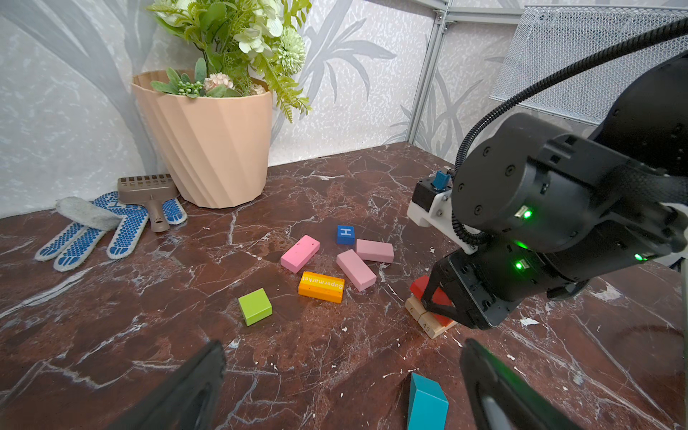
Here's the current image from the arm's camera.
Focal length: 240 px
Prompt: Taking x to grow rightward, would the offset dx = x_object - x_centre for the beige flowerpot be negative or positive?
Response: negative

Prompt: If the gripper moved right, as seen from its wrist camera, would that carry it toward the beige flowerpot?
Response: no

